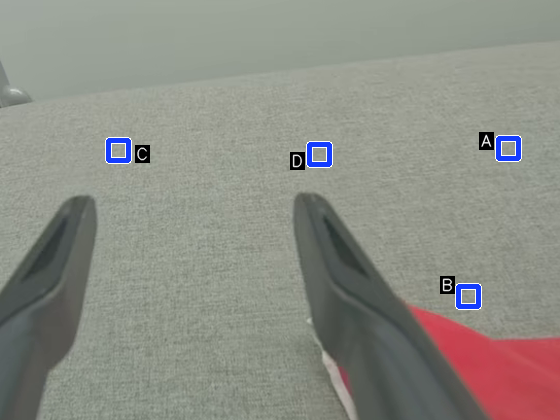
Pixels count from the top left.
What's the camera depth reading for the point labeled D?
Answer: roughly 32.7 centimetres
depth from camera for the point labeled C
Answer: roughly 33.8 centimetres
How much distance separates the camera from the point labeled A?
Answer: roughly 32.8 centimetres
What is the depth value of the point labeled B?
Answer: roughly 25.4 centimetres
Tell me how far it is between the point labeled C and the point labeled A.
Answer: roughly 24.5 centimetres
